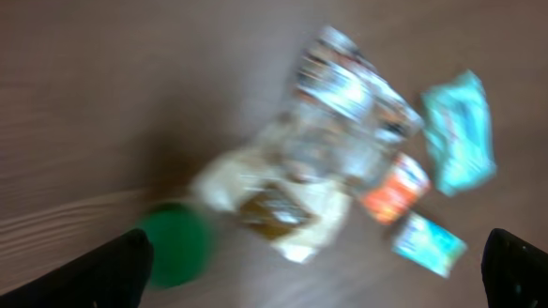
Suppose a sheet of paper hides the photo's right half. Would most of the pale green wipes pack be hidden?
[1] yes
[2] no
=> [1]
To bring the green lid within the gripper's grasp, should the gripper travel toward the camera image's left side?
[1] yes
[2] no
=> [1]
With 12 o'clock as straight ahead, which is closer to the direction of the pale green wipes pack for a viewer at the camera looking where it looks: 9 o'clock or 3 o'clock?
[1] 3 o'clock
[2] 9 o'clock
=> [1]
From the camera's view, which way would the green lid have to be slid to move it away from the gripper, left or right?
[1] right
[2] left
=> [2]
